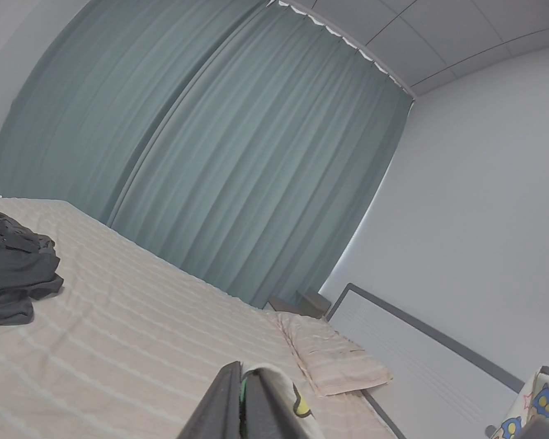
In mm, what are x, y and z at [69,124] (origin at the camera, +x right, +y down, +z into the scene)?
(-1561, -846, 1177)

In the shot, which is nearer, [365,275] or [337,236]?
[365,275]

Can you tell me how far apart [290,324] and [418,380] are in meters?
0.700

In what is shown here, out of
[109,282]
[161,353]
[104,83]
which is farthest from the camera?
[104,83]

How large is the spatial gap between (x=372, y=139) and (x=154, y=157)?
5.880ft

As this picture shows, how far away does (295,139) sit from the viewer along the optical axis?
1.644 m

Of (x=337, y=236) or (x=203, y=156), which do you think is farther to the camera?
(x=337, y=236)

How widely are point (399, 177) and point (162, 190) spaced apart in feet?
6.007

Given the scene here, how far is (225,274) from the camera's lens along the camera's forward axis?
1.522m

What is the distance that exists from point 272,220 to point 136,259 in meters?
0.987

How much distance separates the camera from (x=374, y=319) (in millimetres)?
1081

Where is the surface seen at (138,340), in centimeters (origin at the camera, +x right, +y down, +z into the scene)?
(-34.6, 30.5, 42.2)

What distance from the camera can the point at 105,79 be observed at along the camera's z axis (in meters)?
1.242

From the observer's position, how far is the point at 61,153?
3.829 feet

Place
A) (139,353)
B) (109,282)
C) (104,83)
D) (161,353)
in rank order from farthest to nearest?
1. (104,83)
2. (109,282)
3. (161,353)
4. (139,353)

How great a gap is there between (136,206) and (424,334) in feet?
6.122

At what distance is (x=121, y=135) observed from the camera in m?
1.300

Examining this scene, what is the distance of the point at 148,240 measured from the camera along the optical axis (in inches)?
53.78

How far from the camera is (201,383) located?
408 mm

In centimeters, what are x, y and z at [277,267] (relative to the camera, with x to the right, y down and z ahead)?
(3.0, 37.7, 166.1)

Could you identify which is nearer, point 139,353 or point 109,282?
point 139,353

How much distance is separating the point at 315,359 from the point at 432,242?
0.900 meters

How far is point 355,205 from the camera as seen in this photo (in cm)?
181.1
